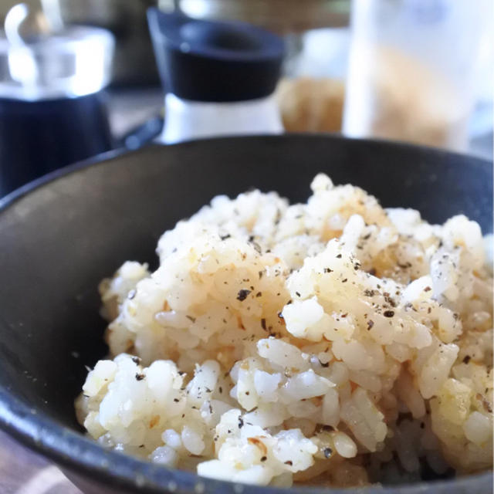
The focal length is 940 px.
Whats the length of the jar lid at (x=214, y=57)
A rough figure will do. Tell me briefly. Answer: Probably 48 mm.
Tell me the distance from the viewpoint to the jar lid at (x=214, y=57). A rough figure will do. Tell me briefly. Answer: Depth: 331 mm.
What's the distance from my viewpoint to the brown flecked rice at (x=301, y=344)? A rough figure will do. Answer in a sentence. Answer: It's roughly 222 mm from the lens.
